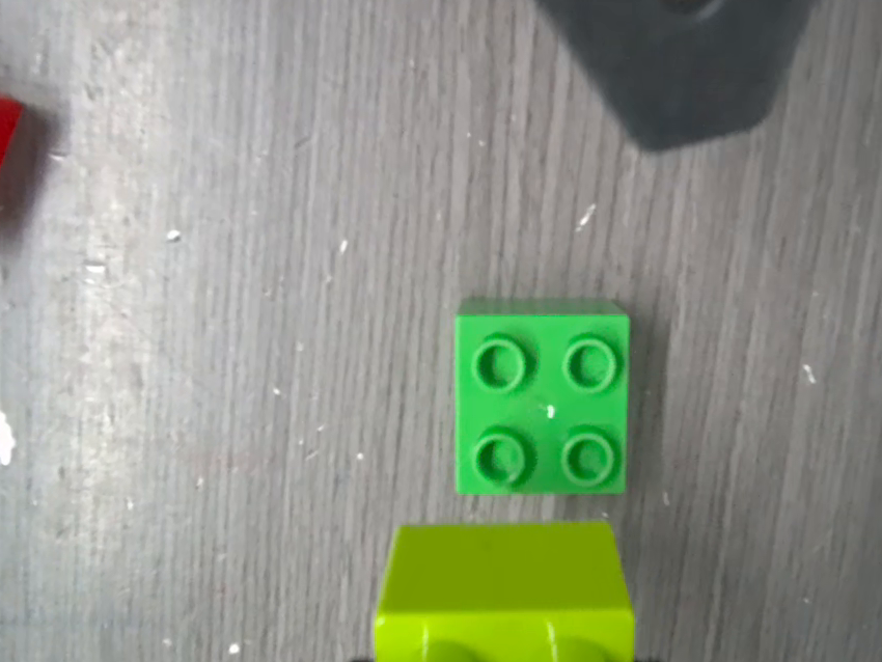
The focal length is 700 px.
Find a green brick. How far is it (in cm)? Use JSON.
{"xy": [542, 355], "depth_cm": 12.5}
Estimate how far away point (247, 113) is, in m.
0.137
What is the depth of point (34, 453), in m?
0.145
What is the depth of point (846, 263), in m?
0.145
